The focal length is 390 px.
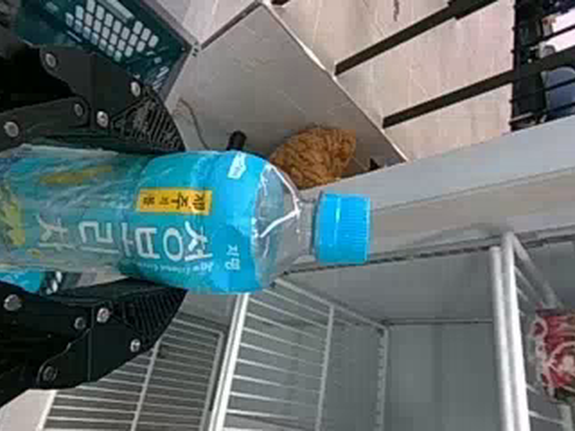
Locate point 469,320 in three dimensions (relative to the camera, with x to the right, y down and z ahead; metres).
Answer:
(0.273, 0.158, 0.568)

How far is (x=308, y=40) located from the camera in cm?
109.5

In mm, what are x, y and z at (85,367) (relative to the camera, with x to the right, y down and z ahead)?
(-61, 46, 122)

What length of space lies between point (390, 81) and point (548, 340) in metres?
1.378

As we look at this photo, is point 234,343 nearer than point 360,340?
Yes

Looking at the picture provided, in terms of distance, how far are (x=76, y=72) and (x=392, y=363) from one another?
65.0 centimetres

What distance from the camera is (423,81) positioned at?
1.736 meters

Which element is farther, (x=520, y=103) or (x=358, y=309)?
(x=520, y=103)

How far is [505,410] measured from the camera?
0.750 ft

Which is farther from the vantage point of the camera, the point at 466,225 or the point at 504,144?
the point at 466,225

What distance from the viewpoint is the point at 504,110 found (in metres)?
2.882

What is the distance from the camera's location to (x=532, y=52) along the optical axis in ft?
11.993

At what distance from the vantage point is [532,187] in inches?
9.54

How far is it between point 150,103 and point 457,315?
52.9 cm

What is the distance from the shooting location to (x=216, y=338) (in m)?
0.935

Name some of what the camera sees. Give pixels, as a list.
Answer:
- teal basket (114, 36)

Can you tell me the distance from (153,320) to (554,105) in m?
3.961

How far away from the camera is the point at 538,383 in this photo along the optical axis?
25.5 cm
